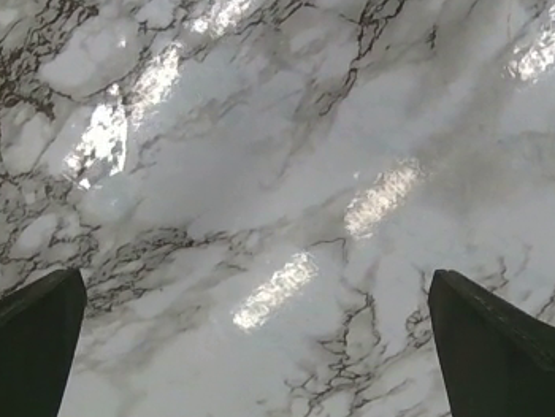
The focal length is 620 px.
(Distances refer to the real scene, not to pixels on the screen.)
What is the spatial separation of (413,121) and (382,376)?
0.111m

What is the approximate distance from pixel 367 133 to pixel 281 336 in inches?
3.66

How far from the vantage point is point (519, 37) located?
22.2 centimetres

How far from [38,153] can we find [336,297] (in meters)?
0.131

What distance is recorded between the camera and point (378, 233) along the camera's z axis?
24.7 cm

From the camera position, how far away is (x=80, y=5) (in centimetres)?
22.1

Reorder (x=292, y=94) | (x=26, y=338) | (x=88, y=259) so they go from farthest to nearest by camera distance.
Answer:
(x=88, y=259), (x=292, y=94), (x=26, y=338)

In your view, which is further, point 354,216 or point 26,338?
point 354,216

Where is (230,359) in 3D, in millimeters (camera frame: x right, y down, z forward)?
(-20, 65, 267)

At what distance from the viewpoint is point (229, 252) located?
0.822 feet

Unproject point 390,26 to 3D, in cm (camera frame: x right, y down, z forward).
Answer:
(4.1, -6.5, 22.2)

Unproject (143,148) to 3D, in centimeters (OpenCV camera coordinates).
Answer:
(-5.1, -2.3, 23.8)

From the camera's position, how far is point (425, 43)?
8.80 inches

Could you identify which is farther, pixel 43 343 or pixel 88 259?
pixel 88 259

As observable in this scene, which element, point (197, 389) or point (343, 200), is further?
point (197, 389)

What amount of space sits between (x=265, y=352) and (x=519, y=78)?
0.490 ft

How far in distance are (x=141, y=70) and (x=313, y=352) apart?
0.442ft

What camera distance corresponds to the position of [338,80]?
8.98 inches

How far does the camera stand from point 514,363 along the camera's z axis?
9.9 cm

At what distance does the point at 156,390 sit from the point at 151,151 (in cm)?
10.8

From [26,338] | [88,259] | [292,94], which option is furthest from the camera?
[88,259]

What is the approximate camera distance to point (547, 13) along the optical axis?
0.220m

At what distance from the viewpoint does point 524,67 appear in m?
0.226
